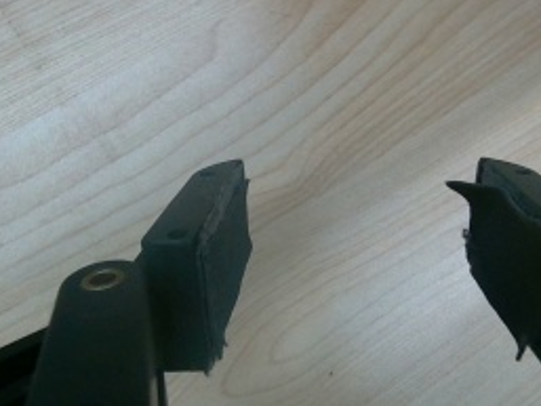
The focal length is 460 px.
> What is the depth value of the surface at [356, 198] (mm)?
Depth: 189 millimetres.
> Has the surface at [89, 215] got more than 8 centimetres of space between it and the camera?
yes
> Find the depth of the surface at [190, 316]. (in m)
It's about 0.083 metres away.
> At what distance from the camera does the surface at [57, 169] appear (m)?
The depth is 0.191 metres.
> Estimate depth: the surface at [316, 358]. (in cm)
It's roughly 18.1 centimetres from the lens.
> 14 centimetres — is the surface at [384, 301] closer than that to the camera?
no
